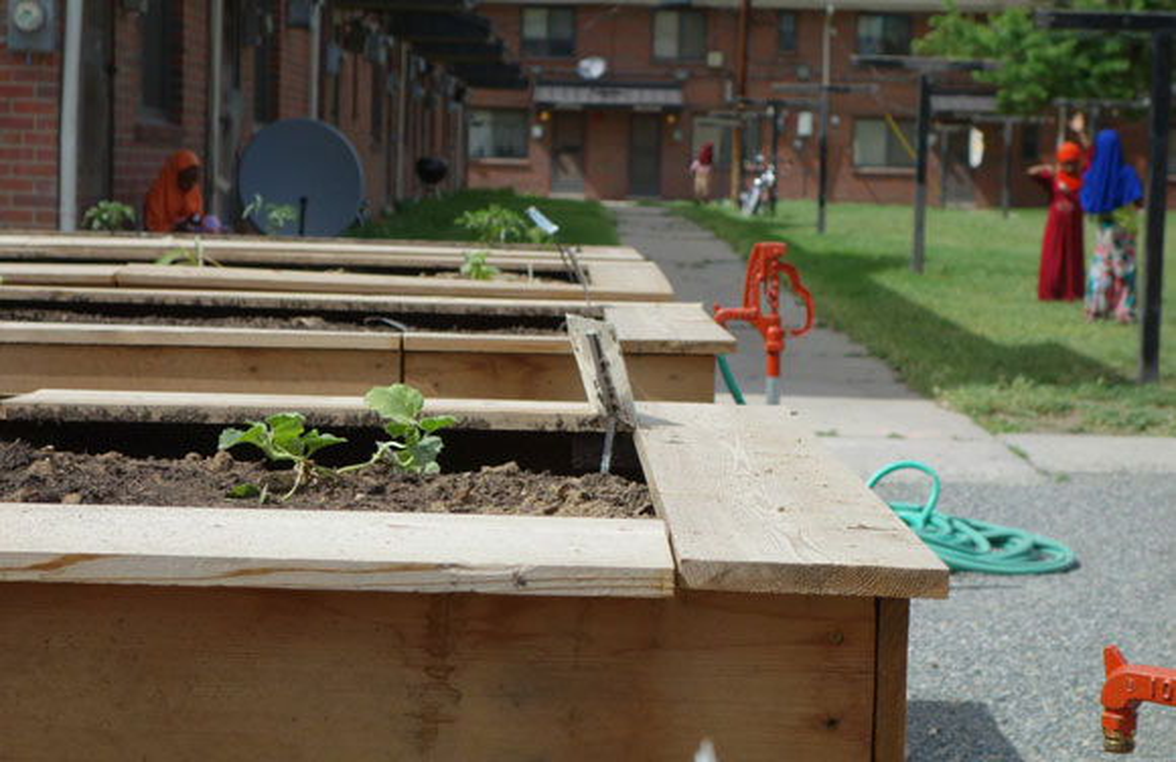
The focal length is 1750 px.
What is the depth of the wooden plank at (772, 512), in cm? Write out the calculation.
Edges: (673, 556), (946, 566)
Physical size ≈ 35.2 cm
Size in the image = √((946 - 673)² + (566 - 556)²) = 273 px
Depth = focal length × physical size / size in the image = 1750 × 35.2 / 273 = 225.6 cm
